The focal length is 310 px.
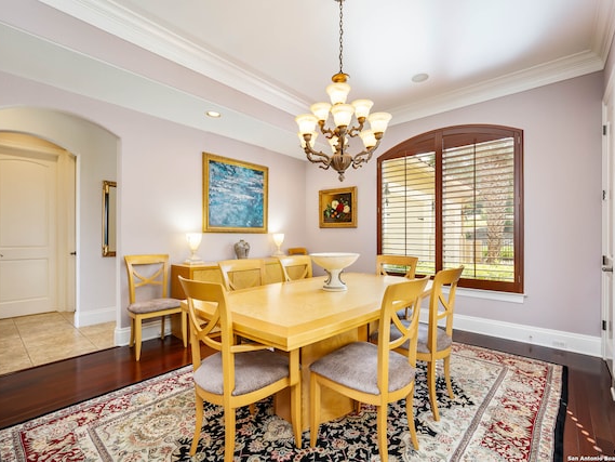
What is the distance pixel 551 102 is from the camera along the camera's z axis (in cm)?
313

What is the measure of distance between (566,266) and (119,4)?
14.9 feet

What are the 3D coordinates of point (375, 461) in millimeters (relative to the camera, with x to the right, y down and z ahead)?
(353, 1191, 1588)

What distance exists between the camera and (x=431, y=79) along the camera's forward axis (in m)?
3.36

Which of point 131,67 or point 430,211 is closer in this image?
point 131,67

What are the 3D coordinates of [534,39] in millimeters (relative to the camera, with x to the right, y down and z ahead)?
(1988, -1674, 2655)

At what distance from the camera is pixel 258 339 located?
1414 mm

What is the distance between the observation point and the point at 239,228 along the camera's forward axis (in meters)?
4.51

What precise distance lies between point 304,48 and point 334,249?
302 cm

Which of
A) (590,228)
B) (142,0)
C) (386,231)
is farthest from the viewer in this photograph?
(386,231)

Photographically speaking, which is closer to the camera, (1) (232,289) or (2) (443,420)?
(2) (443,420)

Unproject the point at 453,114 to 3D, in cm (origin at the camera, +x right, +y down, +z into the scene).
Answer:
(181, -144, 377)

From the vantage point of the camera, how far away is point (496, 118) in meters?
3.47

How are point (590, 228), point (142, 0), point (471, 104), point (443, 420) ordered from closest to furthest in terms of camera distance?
1. point (443, 420)
2. point (142, 0)
3. point (590, 228)
4. point (471, 104)

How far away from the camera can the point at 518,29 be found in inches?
99.4

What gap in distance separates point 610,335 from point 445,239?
1694mm

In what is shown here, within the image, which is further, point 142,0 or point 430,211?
point 430,211

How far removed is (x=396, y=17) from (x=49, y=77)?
116 inches

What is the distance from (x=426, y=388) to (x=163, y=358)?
2415 mm

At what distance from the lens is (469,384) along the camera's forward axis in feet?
7.82

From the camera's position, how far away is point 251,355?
1.84 m

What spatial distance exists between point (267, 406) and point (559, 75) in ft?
13.3

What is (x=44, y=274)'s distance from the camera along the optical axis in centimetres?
475
